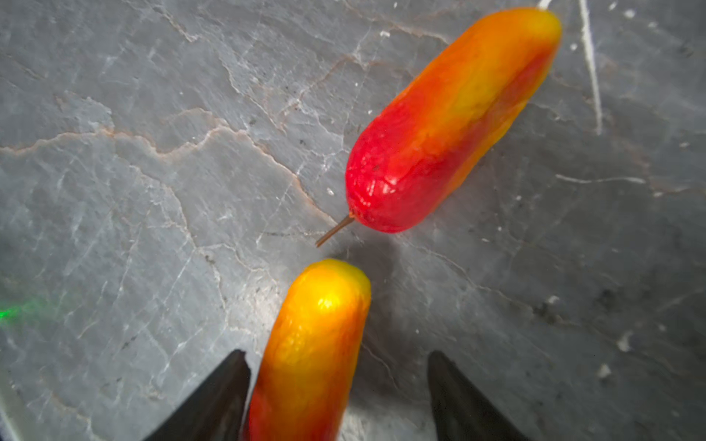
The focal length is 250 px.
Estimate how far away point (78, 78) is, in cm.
14.5
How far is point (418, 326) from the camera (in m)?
0.106
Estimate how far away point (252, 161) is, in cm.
12.5
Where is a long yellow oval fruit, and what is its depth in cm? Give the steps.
Position in the image: (307, 368)
Edge pixels: (267, 344), (356, 365)
Apparent span = √((356 − 267)² + (365 − 344)²) = 91 px
Physical span ≈ 3.0 cm
Depth = focal length × physical span ÷ apparent span = 250 × 3.0 ÷ 91 = 8.2 cm
